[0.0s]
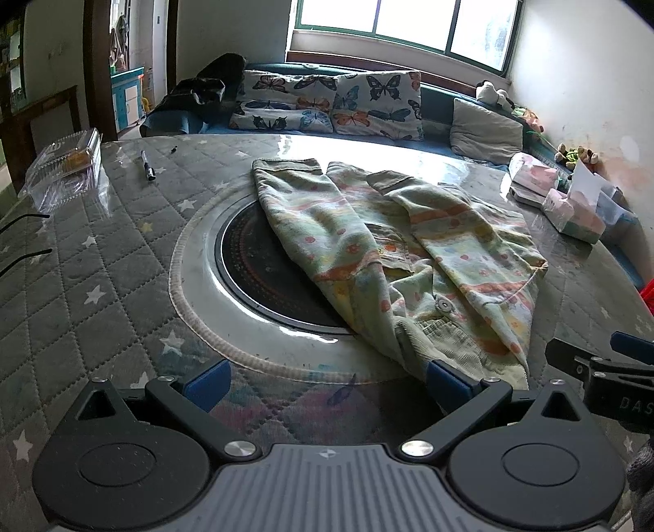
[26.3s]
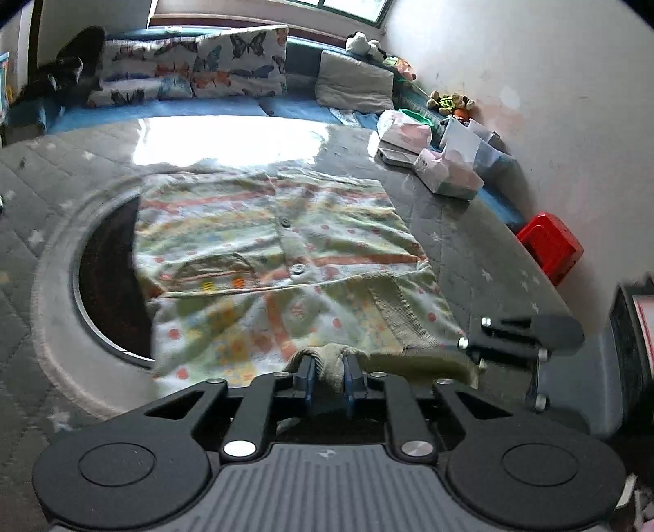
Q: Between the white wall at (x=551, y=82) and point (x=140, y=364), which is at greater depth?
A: The white wall at (x=551, y=82) is the farther one.
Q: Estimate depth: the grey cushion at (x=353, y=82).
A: About 1731 mm.
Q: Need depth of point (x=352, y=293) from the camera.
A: Estimated at 280 mm.
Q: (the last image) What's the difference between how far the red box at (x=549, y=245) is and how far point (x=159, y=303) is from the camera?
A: Just about 995 mm.
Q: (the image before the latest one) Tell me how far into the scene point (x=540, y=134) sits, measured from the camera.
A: Close to 1770 mm.
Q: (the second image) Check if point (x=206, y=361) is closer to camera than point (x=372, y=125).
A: Yes.
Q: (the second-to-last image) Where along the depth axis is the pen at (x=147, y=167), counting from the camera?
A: Roughly 383 mm from the viewpoint.
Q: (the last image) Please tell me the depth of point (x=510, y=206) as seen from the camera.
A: 1570 mm or so.
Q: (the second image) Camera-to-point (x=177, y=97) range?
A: I'd estimate 1208 mm.
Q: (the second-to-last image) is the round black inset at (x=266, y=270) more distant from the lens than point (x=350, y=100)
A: No.
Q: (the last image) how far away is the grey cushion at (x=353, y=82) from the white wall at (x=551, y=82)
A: Around 1343 mm, point to point.
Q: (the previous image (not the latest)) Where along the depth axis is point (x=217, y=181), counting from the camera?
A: It's roughly 384 mm from the lens.
